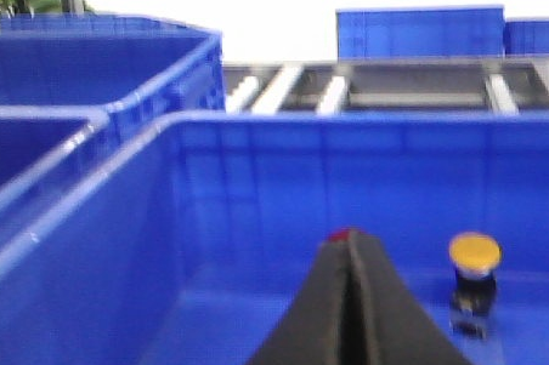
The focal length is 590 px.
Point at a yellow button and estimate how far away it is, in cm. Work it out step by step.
Location: (475, 252)
Endpoints: (449, 246), (500, 257)
Size in the image = √((500 - 449)² + (257 - 246)²) = 52 px
Real size ≈ 3.7 cm
Distance = focal length · real size / size in the image = 590 · 3.7 / 52 = 42.0 cm
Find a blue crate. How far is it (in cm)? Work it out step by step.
Location: (385, 32)
Endpoints: (338, 34), (503, 31)
Size in the image = √((503 - 338)² + (34 - 31)²) = 165 px
Real size ≈ 33.3 cm
Distance = focal length · real size / size in the image = 590 · 33.3 / 165 = 119.1 cm
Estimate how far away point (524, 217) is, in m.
0.488
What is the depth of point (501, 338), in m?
0.449
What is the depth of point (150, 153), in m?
0.462
